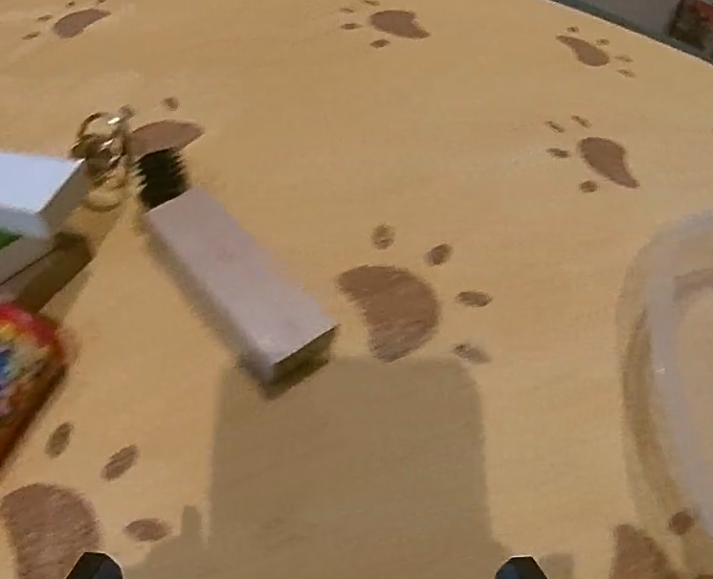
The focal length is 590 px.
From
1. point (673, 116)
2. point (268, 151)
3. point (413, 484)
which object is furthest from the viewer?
point (673, 116)

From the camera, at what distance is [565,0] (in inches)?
18.28

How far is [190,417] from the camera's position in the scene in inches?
7.68

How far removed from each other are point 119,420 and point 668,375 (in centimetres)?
20.0

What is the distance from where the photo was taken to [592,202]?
292 mm

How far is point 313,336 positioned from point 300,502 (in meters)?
0.06

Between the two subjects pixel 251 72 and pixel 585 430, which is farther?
pixel 251 72

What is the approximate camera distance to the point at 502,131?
31.5cm

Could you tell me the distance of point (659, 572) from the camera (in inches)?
7.13

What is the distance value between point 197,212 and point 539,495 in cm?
17.0

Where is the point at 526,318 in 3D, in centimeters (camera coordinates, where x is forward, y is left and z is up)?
(24.0, -7.1, -1.0)

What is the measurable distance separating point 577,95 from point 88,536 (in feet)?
1.20

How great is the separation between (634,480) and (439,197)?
151mm

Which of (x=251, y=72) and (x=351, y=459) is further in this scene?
(x=251, y=72)

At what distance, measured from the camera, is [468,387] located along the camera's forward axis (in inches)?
8.52

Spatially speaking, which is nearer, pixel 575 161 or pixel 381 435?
pixel 381 435

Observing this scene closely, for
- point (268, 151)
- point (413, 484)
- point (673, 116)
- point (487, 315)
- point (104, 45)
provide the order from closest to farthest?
point (413, 484)
point (487, 315)
point (268, 151)
point (104, 45)
point (673, 116)

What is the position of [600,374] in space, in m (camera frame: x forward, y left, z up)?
(0.229, -0.101, -0.032)

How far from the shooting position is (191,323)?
0.714 ft

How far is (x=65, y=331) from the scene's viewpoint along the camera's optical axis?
0.21 metres

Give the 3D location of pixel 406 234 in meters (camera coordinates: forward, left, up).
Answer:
(0.257, -0.022, 0.024)

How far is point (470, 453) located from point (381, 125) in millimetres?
177

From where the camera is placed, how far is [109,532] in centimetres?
16.7
